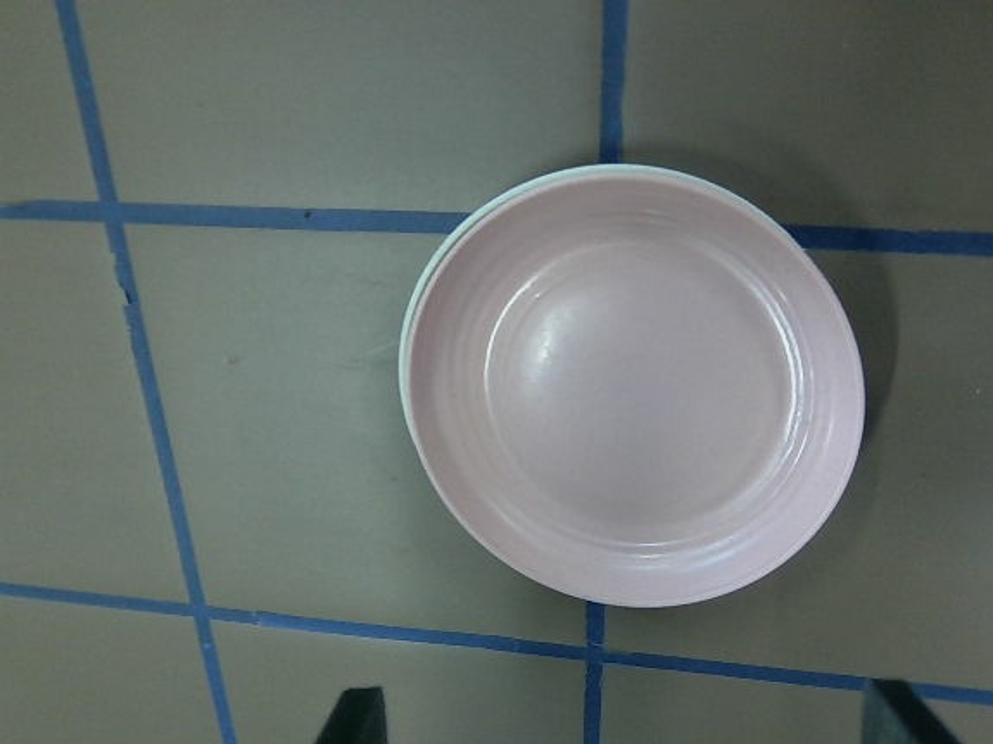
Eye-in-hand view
Input: gripper to the pink plate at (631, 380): go left or go right?
Output: right
Input: Tell me the along-axis distance from the gripper's tips to the pink plate. Roughly is fine.
Output: 22 centimetres
Input: What is the vertical displacement of the pink plate from the gripper axis in the gripper's frame? Roughly is fine.
Output: up by 5 centimetres
